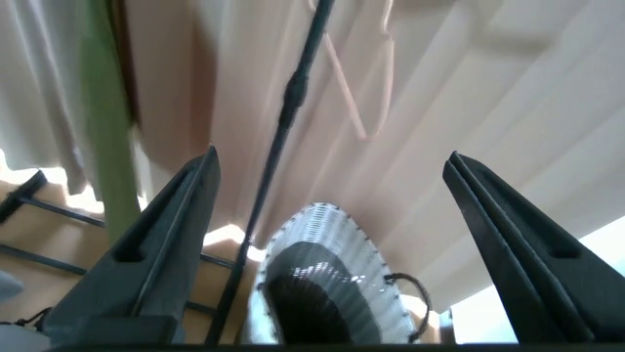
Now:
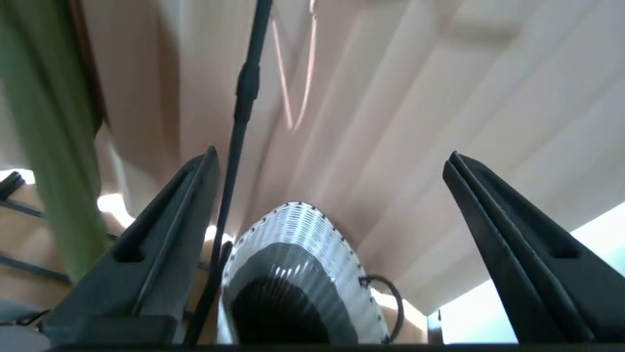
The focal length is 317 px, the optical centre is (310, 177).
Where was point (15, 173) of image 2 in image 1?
[39, 172]
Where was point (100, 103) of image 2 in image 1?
[133, 104]
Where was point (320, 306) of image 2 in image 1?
[341, 303]
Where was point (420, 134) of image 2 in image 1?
[445, 139]
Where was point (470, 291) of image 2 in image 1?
[483, 290]
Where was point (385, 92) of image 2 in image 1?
[415, 98]
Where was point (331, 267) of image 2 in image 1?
[354, 265]
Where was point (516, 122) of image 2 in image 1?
[540, 129]
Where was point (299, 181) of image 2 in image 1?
[323, 183]
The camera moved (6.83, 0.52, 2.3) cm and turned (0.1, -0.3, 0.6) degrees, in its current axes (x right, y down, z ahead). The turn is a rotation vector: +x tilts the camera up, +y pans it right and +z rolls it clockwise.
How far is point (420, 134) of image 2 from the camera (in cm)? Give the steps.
Same point in image 1: (445, 139)
Lens distortion: small
Without the rotation = (445, 139) rotated by (-0.1, 0.3, -0.6) degrees = (447, 138)
Disparity in x = 447 - 420 = 27 px
Pixels from centre = 447 - 310 = 137 px
Depth = (focal length · move right - pixels from centre · move ahead) / disparity = (317 · 6.83 - 137 · 2.3) / 27 = (2165.11 - 315.1) / 27 = 1850.01 / 27 = 68.5 cm
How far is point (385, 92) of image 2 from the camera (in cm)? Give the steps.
Same point in image 1: (415, 98)
Lens distortion: small
Without the rotation = (415, 98) rotated by (-0.1, 0.3, -0.6) degrees = (416, 97)
Disparity in x = 416 - 385 = 31 px
Pixels from centre = 416 - 310 = 106 px
Depth = (focal length · move right - pixels from centre · move ahead) / disparity = (317 · 6.83 - 106 · 2.3) / 31 = (2165.11 - 243.8) / 31 = 1921.31 / 31 = 62.0 cm
